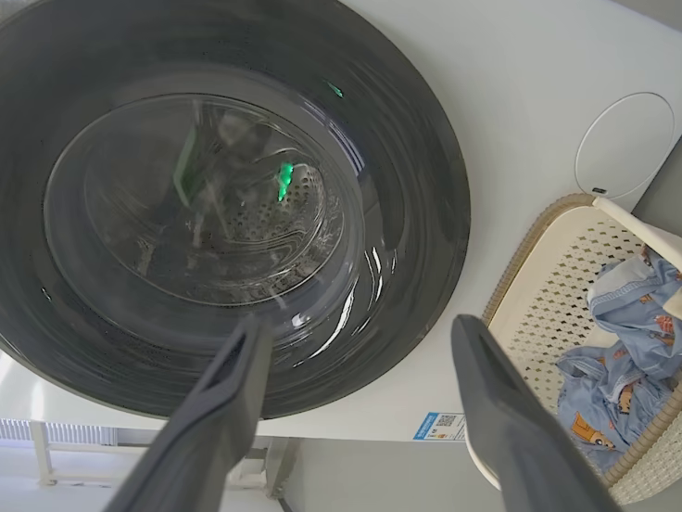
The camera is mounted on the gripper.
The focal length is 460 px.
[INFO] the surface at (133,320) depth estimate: 47.3 cm
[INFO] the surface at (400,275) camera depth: 43.1 cm
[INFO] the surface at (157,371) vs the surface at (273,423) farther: the surface at (273,423)
